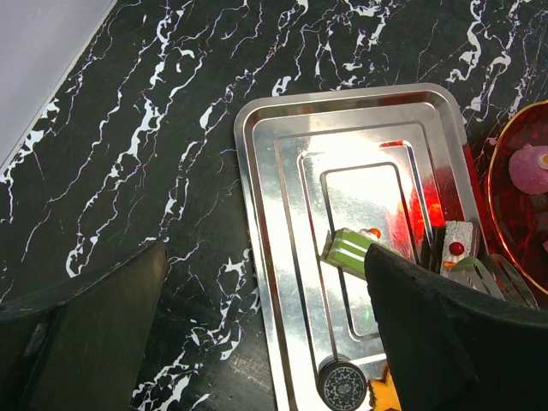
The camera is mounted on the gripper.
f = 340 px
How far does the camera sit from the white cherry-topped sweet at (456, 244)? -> Measured from the camera, the white cherry-topped sweet at (456, 244) is 0.323 m away.
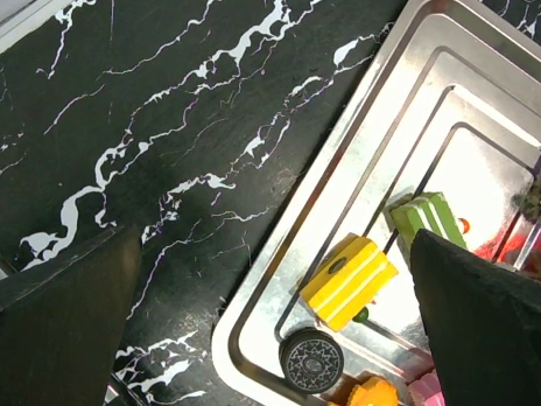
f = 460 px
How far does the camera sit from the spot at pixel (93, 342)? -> Measured from the camera, the spot at pixel (93, 342) is 0.117 m away.
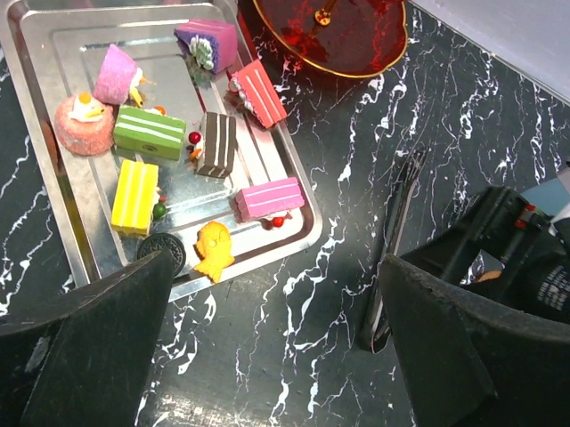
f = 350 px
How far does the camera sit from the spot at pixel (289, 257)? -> Measured from the camera, the spot at pixel (289, 257) is 0.391 m away.
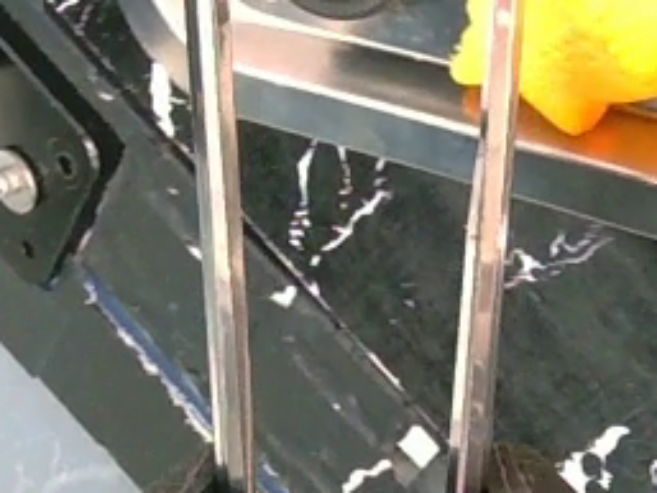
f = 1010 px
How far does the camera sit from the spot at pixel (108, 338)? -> Measured from the camera, the spot at pixel (108, 338) is 0.323 m away.
